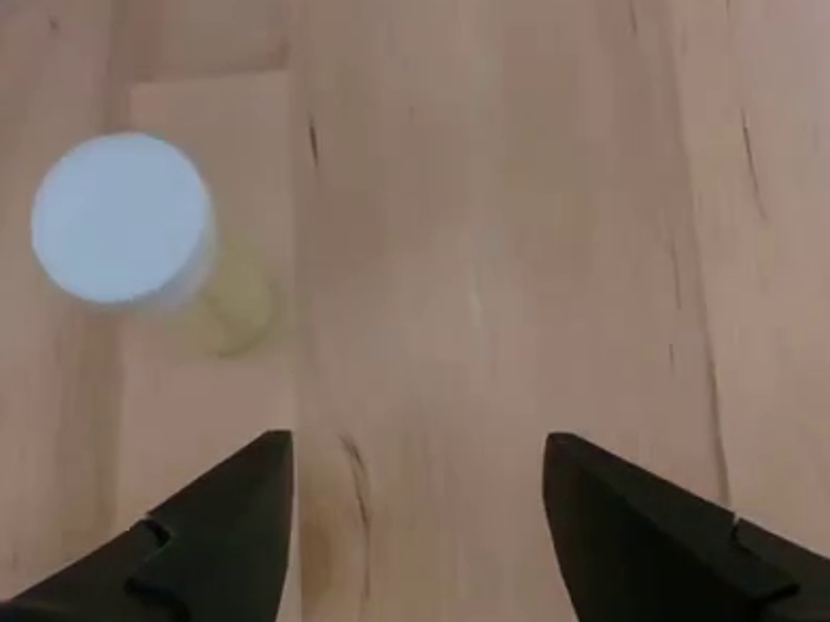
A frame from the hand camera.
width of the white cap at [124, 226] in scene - 2.7 cm
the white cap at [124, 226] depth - 10.1 cm
